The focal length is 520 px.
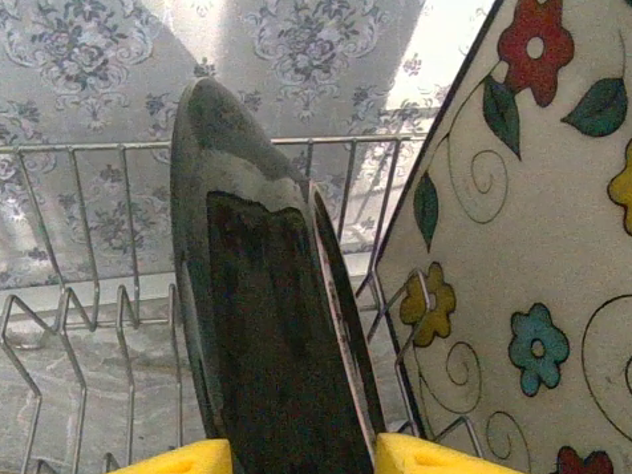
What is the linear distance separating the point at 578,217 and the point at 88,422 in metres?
0.268

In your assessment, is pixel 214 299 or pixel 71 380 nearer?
pixel 214 299

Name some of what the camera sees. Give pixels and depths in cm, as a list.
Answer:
- dish rack (72, 159): 27.3 cm
- square plate (576, 279): 19.3 cm
- brown-rimmed plate (271, 385): 11.4 cm

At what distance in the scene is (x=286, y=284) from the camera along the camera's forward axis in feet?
0.409

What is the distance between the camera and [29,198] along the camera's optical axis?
0.989 ft

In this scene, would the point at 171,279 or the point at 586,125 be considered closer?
the point at 586,125

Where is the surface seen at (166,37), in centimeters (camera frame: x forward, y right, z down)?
(25.3, -7.2, -9.6)

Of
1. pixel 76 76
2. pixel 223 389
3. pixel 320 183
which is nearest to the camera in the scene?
pixel 223 389

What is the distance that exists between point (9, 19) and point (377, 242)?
0.236 meters

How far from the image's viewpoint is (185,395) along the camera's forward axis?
0.303 meters

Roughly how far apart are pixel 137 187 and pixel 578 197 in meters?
0.239

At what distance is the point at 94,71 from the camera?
256 mm

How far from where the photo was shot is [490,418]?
23.6 centimetres

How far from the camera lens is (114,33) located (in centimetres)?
24.5

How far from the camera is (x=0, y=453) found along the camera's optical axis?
267 mm

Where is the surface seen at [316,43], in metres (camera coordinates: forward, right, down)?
(0.275, 0.000, -0.100)

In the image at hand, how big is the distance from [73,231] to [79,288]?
39 mm

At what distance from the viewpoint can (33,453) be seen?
0.885 ft
